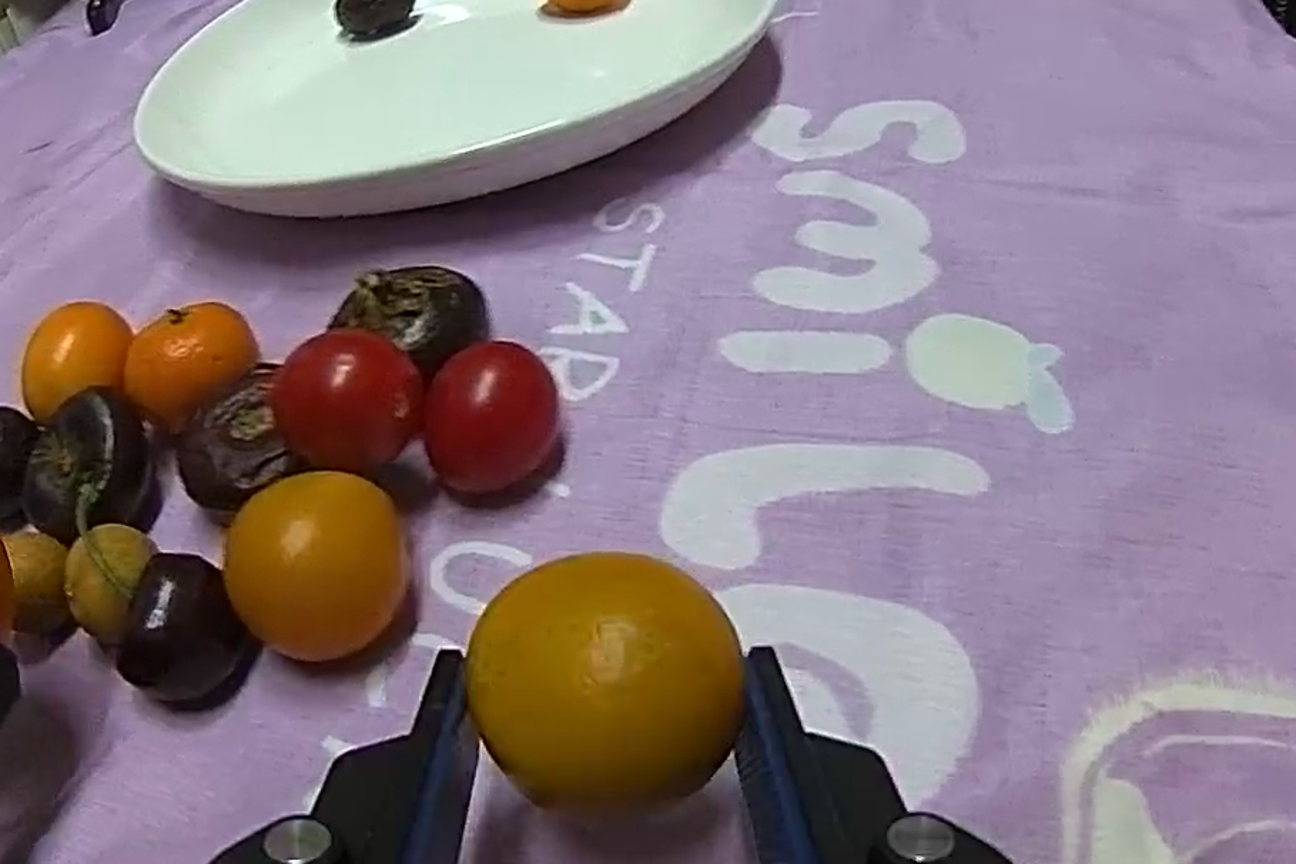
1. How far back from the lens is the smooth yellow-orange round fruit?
100 millimeters.
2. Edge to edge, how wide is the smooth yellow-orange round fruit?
35 millimeters.
